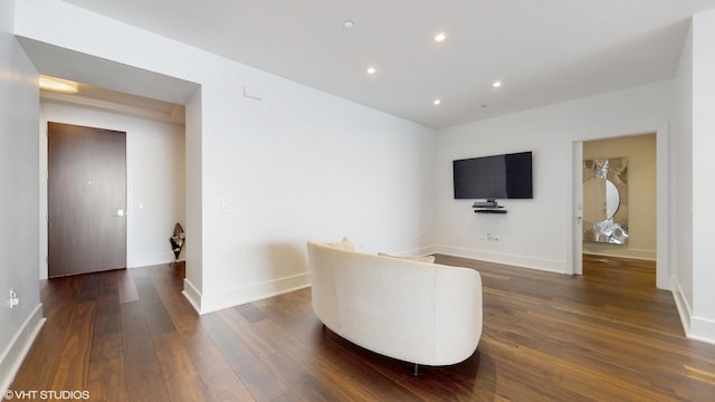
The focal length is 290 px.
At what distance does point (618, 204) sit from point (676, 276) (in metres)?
2.91

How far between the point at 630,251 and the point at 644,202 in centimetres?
99

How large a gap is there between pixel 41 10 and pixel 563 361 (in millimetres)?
4722

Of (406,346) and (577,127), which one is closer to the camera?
(406,346)

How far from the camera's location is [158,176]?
5.20m

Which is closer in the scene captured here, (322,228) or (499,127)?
(322,228)

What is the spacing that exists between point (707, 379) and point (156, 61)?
4.93m

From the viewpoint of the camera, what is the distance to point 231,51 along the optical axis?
306cm

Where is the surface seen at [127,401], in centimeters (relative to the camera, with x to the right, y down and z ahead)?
(-131, 115, 166)

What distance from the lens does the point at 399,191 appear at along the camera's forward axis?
5.43 m

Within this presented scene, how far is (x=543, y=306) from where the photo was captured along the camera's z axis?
313 cm

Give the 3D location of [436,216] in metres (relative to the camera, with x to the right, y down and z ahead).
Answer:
(1.70, 0.33, 6.25)

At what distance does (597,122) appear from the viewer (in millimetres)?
4262

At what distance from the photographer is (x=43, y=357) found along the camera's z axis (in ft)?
6.88

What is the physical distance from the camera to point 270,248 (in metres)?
3.56

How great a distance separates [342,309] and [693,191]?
311 centimetres

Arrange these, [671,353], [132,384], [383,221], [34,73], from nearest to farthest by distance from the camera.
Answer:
[132,384] < [671,353] < [34,73] < [383,221]

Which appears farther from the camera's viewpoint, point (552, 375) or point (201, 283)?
point (201, 283)

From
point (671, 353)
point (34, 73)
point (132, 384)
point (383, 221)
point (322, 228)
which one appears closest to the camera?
point (132, 384)

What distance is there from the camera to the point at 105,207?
185 inches

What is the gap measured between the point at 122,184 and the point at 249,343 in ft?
13.7

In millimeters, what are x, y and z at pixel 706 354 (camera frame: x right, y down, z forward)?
(2619, 1152, 2172)

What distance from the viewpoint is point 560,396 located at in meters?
1.69
